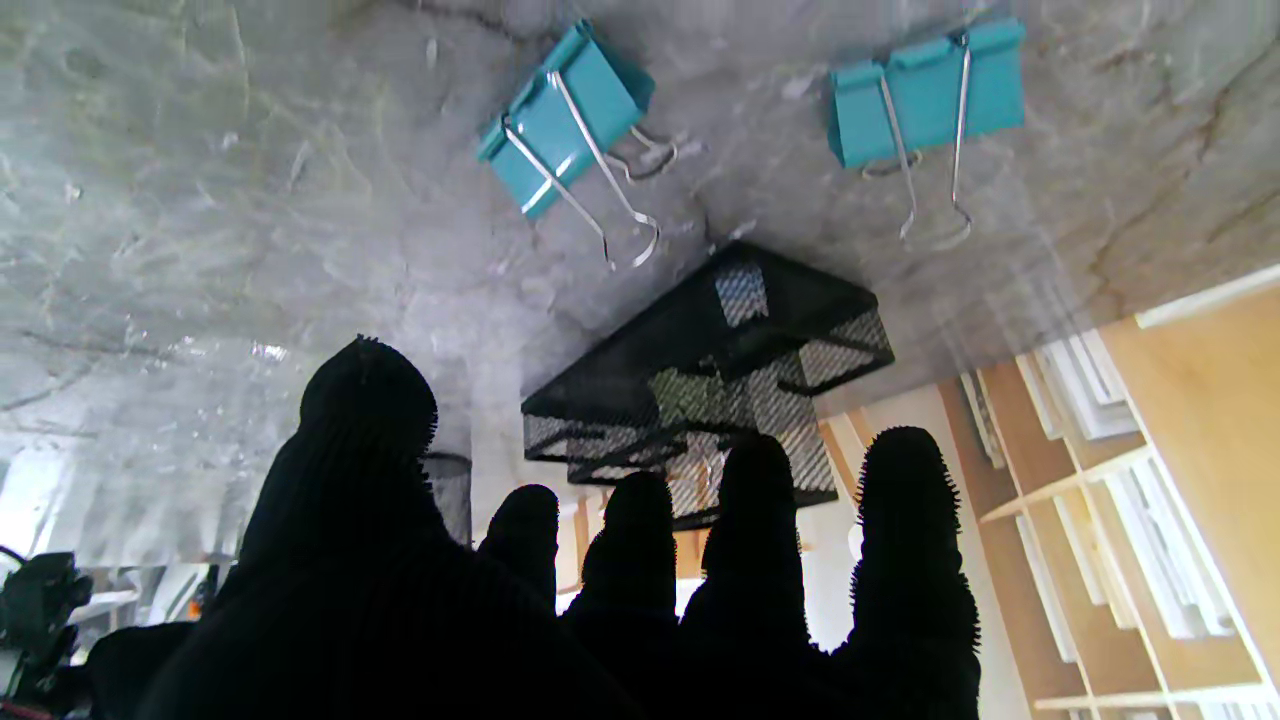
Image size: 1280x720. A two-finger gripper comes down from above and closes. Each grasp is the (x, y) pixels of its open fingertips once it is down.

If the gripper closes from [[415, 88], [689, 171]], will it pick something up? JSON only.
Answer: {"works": false, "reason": "slips"}

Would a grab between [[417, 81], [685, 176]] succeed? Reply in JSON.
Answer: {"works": false, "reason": "slips"}

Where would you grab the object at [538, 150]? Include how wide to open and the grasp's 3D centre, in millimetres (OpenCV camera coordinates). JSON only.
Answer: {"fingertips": [[476, 202], [670, 23]], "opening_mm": 86, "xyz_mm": [-20, -72, 163]}

